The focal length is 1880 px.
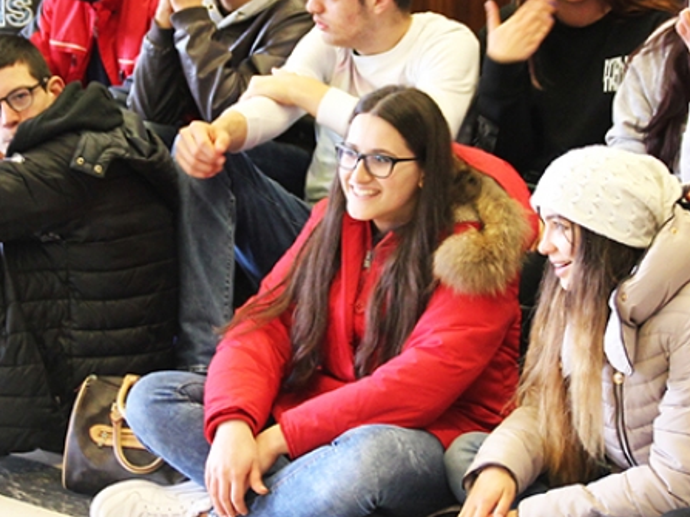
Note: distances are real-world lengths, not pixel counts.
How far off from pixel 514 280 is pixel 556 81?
742 millimetres

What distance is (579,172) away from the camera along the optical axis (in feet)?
8.54

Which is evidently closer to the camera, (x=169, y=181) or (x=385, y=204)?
(x=385, y=204)

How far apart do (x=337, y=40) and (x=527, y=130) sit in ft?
1.32

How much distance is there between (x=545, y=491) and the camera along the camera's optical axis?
2.75 meters

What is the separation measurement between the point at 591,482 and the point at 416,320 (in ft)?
1.21

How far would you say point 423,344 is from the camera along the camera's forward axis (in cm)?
285

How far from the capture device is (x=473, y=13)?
14.5 ft

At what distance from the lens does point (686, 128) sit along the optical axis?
3106mm

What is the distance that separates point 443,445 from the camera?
113 inches

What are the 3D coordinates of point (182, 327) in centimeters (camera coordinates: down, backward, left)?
(12, -338, 29)

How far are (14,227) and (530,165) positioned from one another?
99cm

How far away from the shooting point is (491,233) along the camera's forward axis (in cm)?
285

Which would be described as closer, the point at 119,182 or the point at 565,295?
the point at 565,295

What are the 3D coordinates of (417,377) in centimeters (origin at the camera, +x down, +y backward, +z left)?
(18, -283, -11)

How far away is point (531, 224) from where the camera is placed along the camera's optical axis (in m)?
2.95

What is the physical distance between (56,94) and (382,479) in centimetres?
107

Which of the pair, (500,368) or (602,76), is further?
(602,76)

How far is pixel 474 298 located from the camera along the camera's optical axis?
9.34 ft

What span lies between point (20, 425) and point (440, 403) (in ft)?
2.61

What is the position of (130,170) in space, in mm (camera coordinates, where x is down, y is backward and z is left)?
(-156, -3337, 382)
